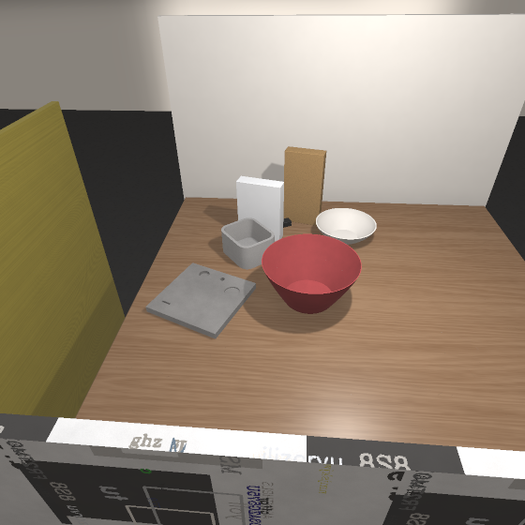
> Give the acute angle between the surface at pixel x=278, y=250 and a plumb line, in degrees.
23
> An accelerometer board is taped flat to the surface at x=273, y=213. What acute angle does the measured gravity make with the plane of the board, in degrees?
0
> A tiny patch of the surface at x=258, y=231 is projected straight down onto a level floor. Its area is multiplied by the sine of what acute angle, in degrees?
1
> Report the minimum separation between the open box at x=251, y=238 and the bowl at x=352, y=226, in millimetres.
132
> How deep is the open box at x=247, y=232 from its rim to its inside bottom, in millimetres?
59
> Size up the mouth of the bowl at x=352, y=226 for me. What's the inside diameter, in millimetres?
158
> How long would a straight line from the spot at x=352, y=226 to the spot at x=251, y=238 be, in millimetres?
296
